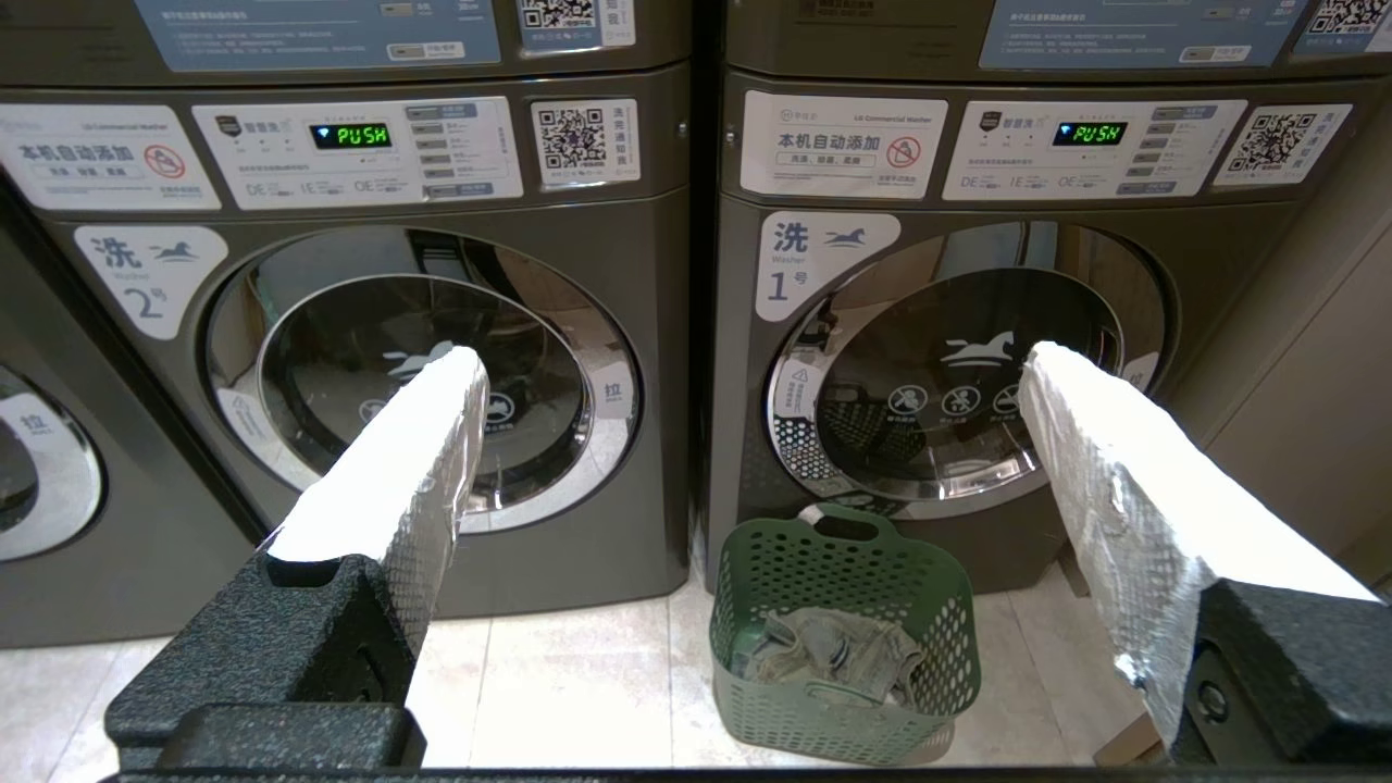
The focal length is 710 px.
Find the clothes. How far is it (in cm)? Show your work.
Position in the image: (827, 653)
Edge pixels: (759, 638), (910, 673)
Span in pixels = √((910 − 759)² + (673 − 638)²) = 155 px
Actual span ≈ 26.1 cm
Depth = focal length × actual span ÷ span in pixels = 710 × 26.1 ÷ 155 = 119.6 cm
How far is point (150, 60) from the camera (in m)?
0.595
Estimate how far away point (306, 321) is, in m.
0.821
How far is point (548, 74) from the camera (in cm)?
64.3
